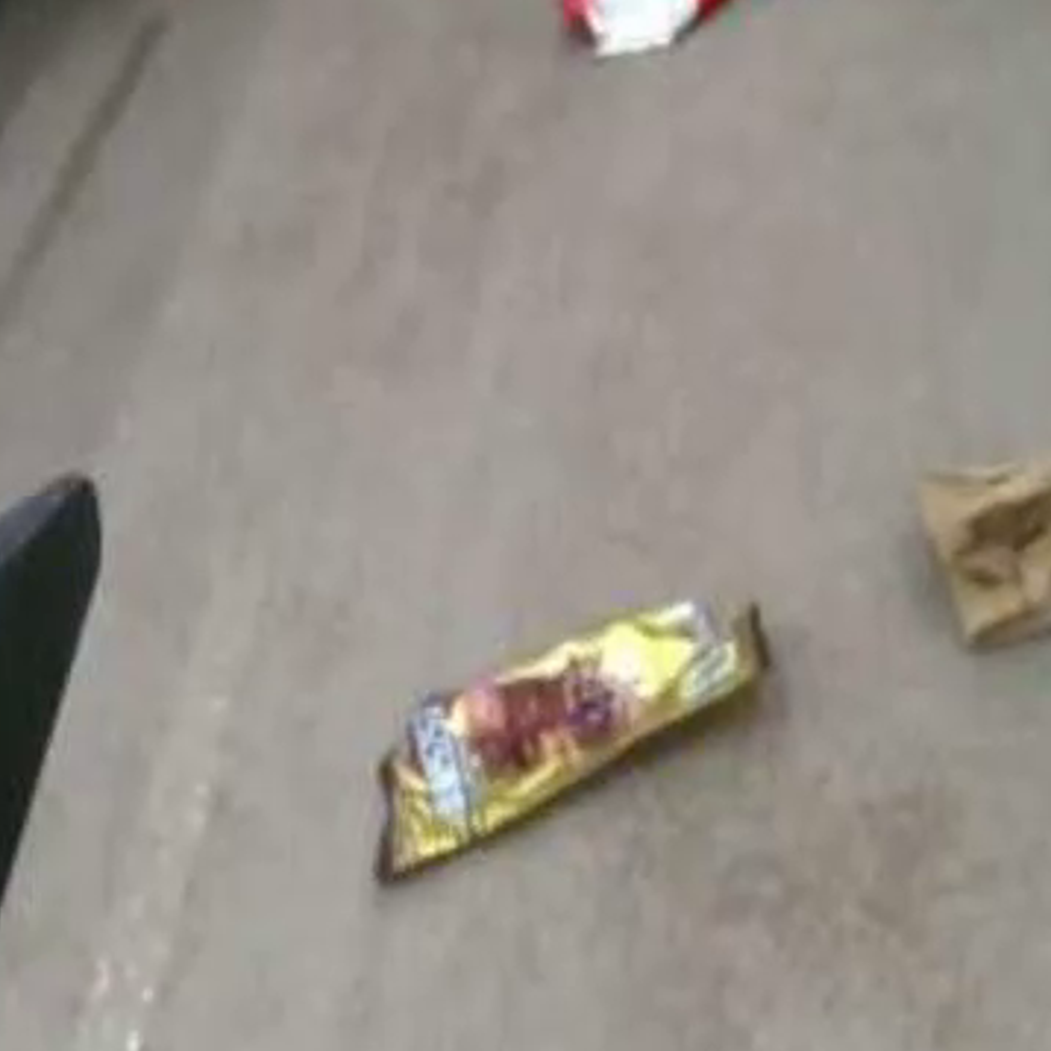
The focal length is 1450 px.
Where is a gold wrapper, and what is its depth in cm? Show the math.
Pixel: (521, 738)
Edges: (389, 802), (756, 618)
Size in pixels = √((756 − 389)² + (802 − 618)²) = 411 px
Physical size ≈ 19.8 cm
Distance from the camera = focal length × physical size ÷ size in pixels = 1450 × 19.8 ÷ 411 = 69.9 cm
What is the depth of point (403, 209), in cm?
113.7
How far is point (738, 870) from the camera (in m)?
0.65
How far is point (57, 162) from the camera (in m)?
1.43
